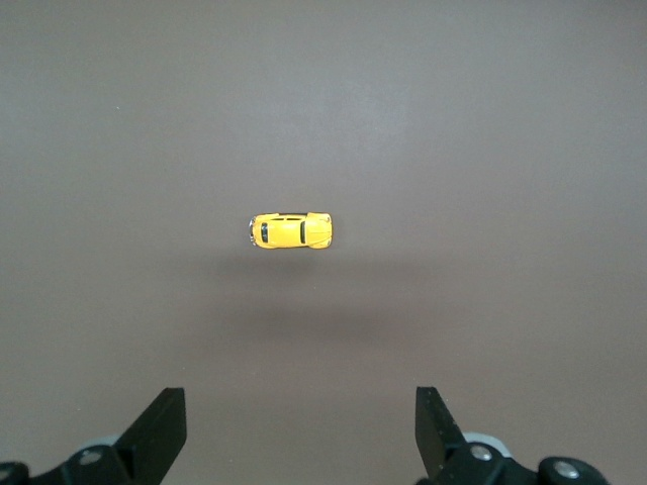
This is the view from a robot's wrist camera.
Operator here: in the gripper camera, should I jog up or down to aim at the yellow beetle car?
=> Camera frame says up.
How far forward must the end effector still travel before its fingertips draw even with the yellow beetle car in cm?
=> The yellow beetle car: 34.7 centimeters.
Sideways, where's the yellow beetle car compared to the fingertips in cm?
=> Close to 5.9 centimeters left.
